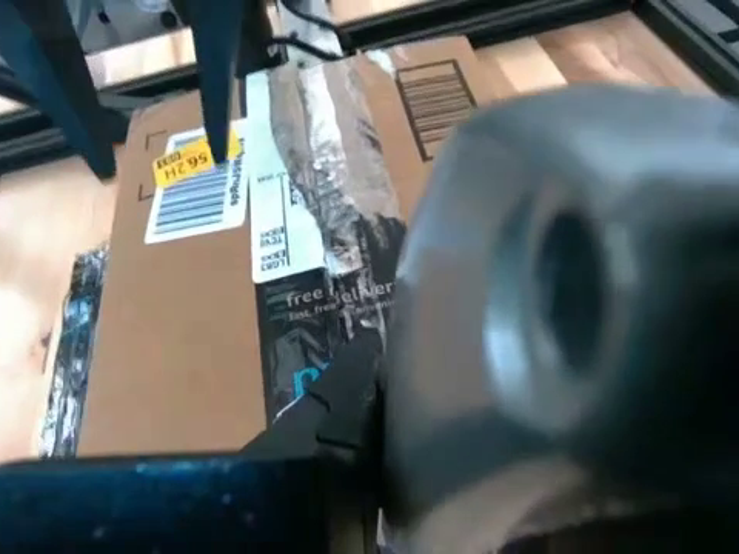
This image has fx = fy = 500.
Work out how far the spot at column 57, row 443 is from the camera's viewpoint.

30.9 cm.

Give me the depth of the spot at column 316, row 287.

21.7 cm.

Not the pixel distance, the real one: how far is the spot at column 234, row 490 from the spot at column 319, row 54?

47.7 cm.

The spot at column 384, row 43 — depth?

48.0 cm.

